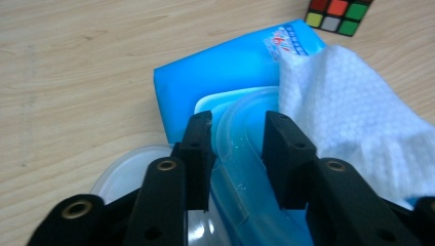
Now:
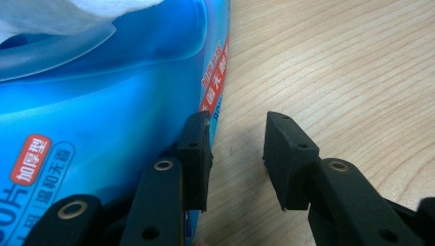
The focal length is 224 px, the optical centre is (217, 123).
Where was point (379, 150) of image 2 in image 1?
hidden
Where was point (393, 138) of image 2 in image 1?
hidden
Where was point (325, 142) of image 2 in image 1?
hidden
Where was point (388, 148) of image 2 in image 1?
hidden
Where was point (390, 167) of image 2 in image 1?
hidden
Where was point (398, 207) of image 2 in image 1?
on the gripper
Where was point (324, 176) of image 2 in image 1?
on the gripper
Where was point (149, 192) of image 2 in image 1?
on the gripper
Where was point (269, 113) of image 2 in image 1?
on the gripper
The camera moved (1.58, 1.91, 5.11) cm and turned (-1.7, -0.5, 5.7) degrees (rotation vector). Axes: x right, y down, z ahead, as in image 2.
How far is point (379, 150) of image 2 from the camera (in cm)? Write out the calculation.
Match in image 1: hidden, so can't triangulate
Depth ≈ 10.9 cm
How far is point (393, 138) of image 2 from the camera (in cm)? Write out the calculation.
Match in image 1: hidden, so can't triangulate
Depth ≈ 11.1 cm
